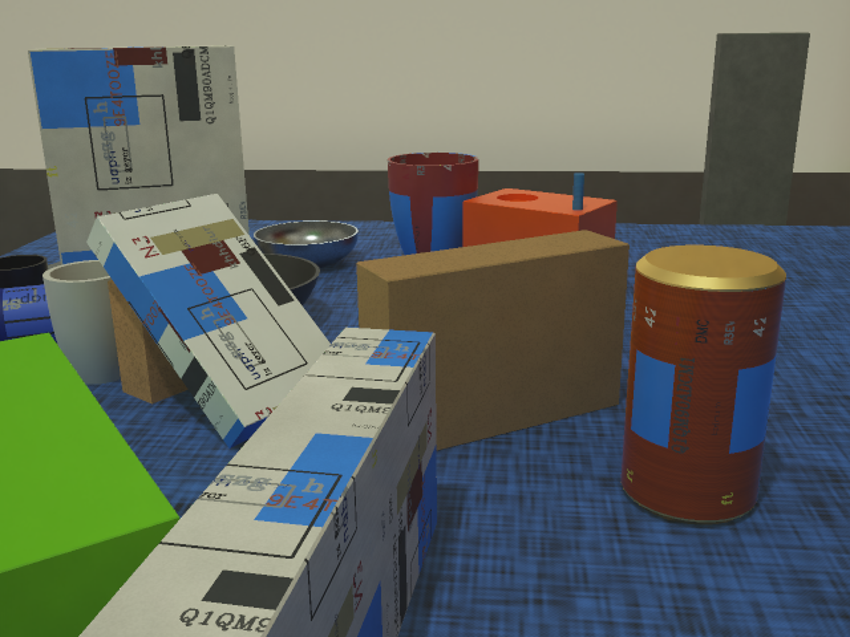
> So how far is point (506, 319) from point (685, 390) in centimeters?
Approximately 12.1 centimeters.
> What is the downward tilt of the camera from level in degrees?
Approximately 19°.
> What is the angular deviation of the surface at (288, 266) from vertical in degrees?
Approximately 23°.
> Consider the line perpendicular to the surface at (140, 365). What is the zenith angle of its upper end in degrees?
Approximately 90°.
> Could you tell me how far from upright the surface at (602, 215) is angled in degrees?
Approximately 1°.
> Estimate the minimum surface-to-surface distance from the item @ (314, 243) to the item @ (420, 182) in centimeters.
Approximately 3.7 centimeters.
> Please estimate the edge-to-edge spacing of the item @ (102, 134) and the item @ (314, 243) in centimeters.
Approximately 0.7 centimeters.
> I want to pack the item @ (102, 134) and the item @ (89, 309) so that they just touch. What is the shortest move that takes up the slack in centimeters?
Approximately 18.0 centimeters.
